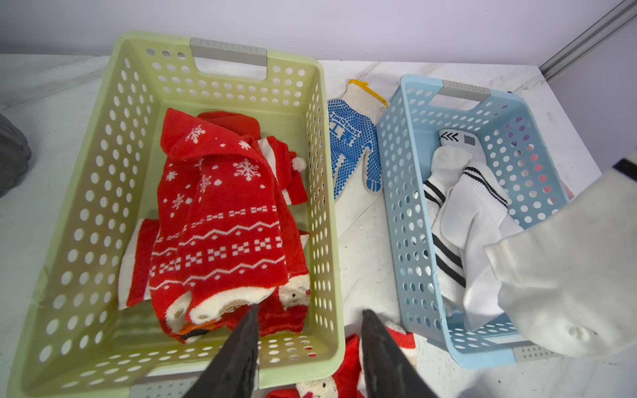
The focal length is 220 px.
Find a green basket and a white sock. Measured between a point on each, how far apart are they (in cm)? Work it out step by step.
Green basket: pixel (89, 347), depth: about 18.2 cm
White sock: pixel (459, 138), depth: about 36.0 cm
Gap across the image: about 46.3 cm
Depth gap = 36.0 - 18.2 = 17.8 cm
Total distance = sqrt(gap across the image^2 + depth gap^2) = sqrt(46.3^2 + 17.8^2) = 49.6 cm
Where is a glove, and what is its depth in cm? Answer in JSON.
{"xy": [357, 109], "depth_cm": 34.9}
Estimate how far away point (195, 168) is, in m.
0.220
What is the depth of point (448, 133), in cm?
36.2
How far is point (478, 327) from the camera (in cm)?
23.5
